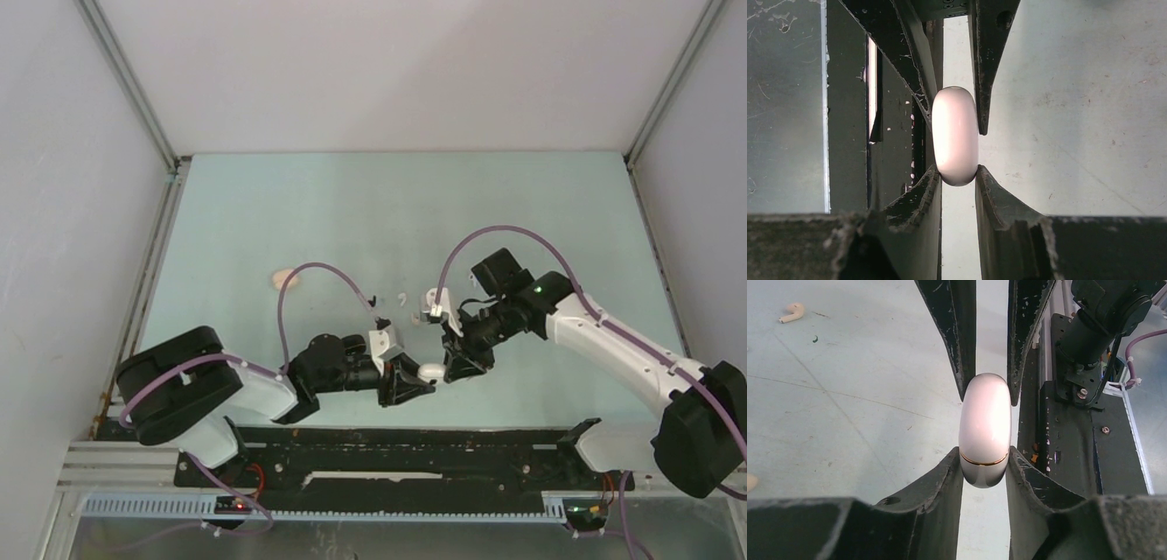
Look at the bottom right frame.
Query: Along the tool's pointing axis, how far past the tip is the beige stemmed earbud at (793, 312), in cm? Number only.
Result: 21.0
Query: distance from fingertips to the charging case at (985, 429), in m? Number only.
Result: 0.048
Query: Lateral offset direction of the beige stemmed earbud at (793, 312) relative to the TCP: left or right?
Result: left
